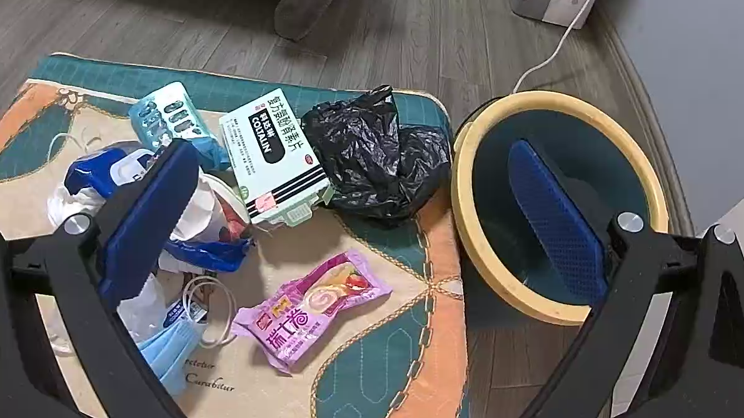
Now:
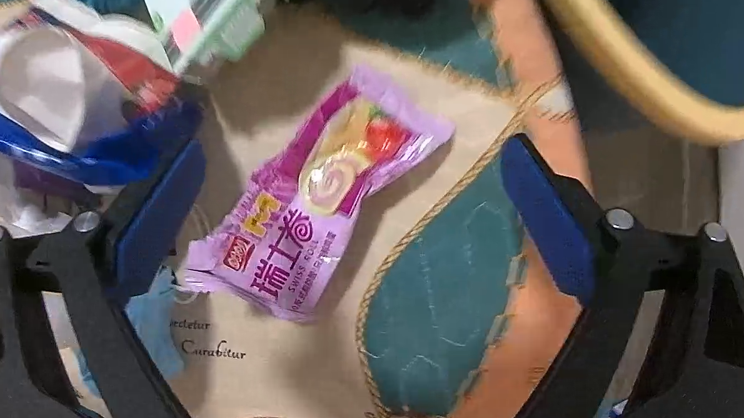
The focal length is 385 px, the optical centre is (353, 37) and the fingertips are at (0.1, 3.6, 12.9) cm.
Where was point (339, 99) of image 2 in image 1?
[337, 260]
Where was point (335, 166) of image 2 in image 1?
[327, 292]
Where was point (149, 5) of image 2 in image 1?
[238, 178]
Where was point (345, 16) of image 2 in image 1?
[349, 220]
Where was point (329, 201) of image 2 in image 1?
[320, 307]
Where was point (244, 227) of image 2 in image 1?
[271, 309]
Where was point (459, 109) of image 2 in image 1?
[398, 280]
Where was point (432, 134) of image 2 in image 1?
[381, 288]
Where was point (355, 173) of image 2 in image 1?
[337, 297]
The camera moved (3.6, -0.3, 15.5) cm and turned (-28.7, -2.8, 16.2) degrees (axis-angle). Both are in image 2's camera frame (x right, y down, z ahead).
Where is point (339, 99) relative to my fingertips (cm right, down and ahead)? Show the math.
In image 1: (337, 260)
Lens distortion: too large to triangulate
Depth ≈ 16.0 cm
Right of the camera = (x - centre x) × depth / focal length = (339 - 353) × 16.0 / 385 = -0.6 cm
Down from the camera = (y - centre y) × depth / focal length = (99 - 37) × 16.0 / 385 = 2.6 cm
From the fingertips = (right, down, depth) - fingertips = (-0.6, 2.6, 16.0) - (0.1, 3.6, 12.9) = (-0.7, -1.0, 3.1) cm
Would the fingertips close on that exact spot? no
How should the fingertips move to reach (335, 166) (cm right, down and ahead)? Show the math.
In image 1: (327, 292)
Lens distortion: too large to triangulate
Depth ≈ 14.7 cm
Right of the camera ≈ -0.7 cm
Down from the camera ≈ 5.1 cm
From the fingertips = (right, down, depth) - fingertips = (-0.7, 5.1, 14.7) - (0.1, 3.6, 12.9) = (-0.8, 1.5, 1.8) cm
Would the fingertips close on that exact spot? no
